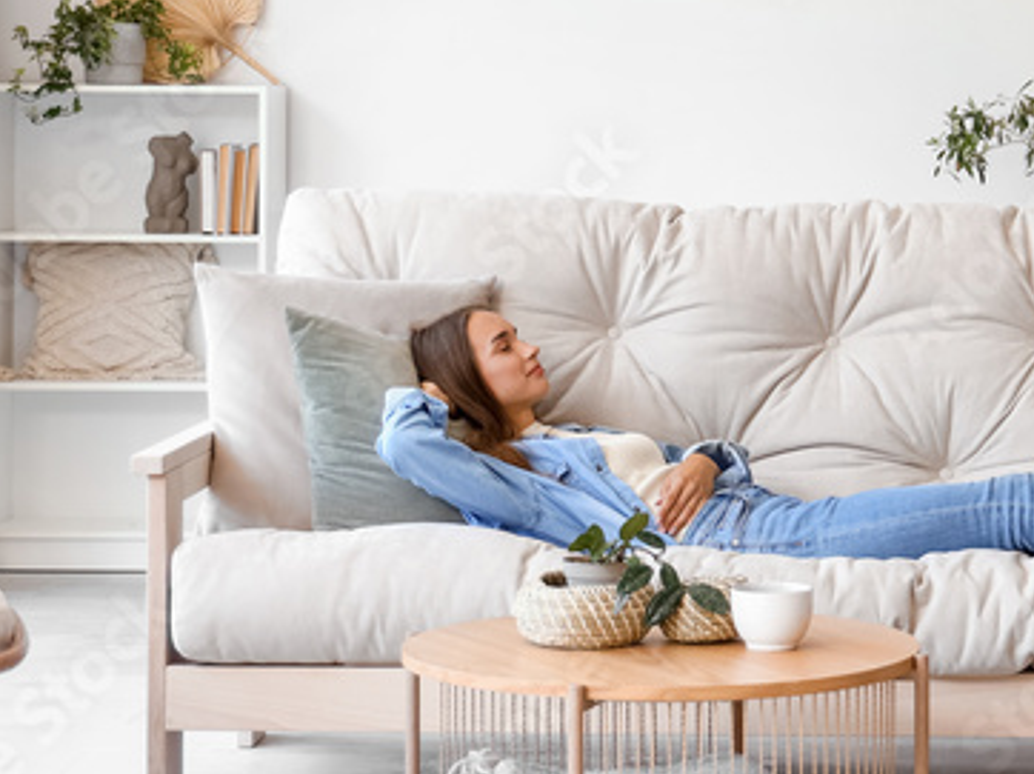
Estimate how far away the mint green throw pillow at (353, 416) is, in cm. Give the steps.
Endpoints: (331, 317), (359, 528)
True size ≈ 33.0 cm
Size in pixels = √((359 - 331)² + (528 - 317)²) = 213 px
Focal length ≈ 2420 px
Depth = focal length × true size / size in pixels = 2420 × 33.0 / 213 = 374.9 cm
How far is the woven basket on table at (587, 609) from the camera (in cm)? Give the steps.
Endpoints: (511, 606), (643, 614)
True size ≈ 16.7 cm
Size in pixels = √((643 - 511)² + (614 - 606)²) = 132 px
Depth = focal length × true size / size in pixels = 2420 × 16.7 / 132 = 306.2 cm
